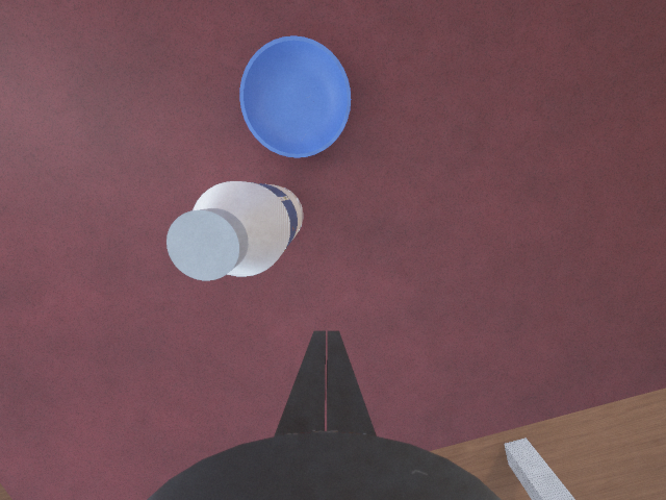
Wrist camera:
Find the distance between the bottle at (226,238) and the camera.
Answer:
approximately 4.4 in
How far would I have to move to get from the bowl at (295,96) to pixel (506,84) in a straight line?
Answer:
approximately 7.3 in
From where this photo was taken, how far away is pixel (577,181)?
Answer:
approximately 10.1 in
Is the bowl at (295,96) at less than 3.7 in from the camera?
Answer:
no
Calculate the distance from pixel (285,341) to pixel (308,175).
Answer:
approximately 6.8 in
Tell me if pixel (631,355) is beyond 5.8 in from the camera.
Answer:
yes
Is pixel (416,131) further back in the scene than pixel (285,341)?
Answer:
no
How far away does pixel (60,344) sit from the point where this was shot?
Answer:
approximately 11.2 in
